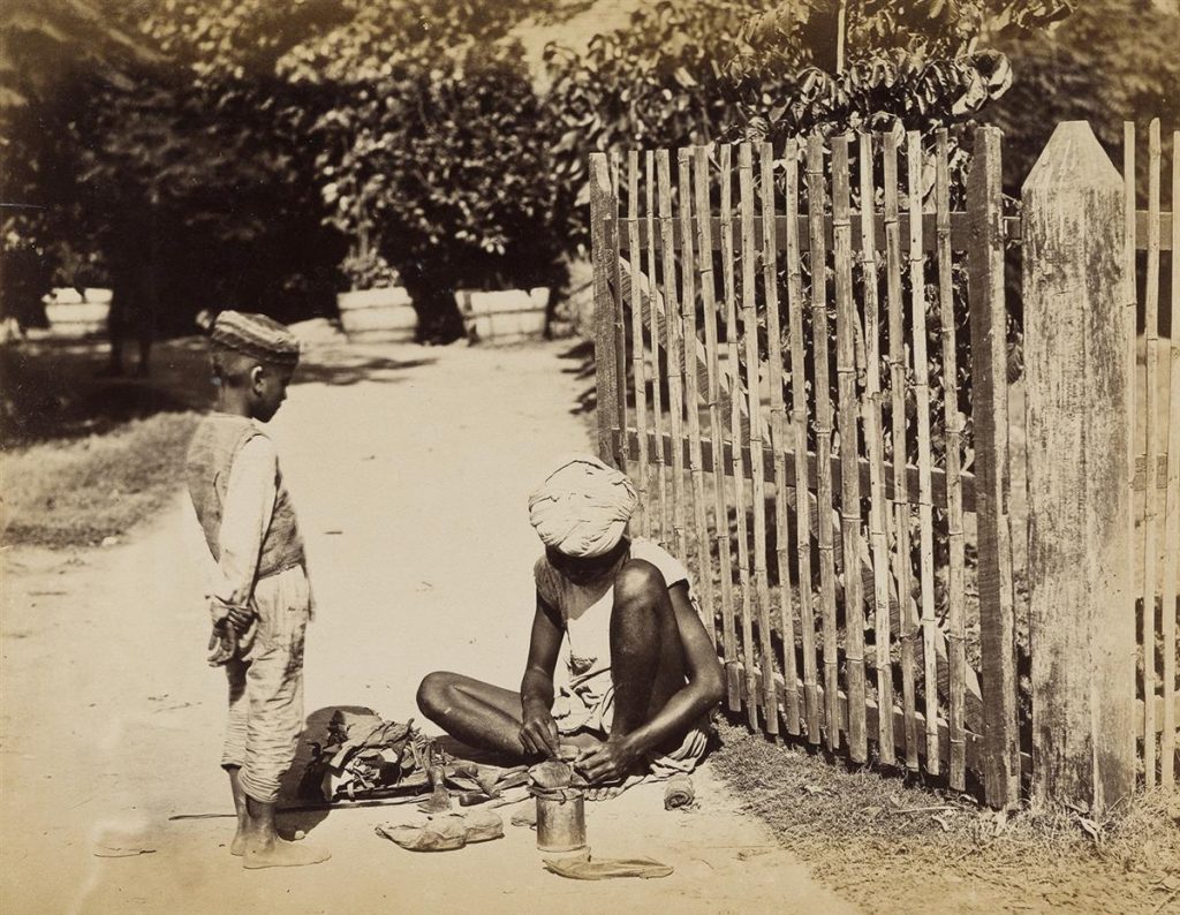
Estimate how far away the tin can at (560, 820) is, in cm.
470.7
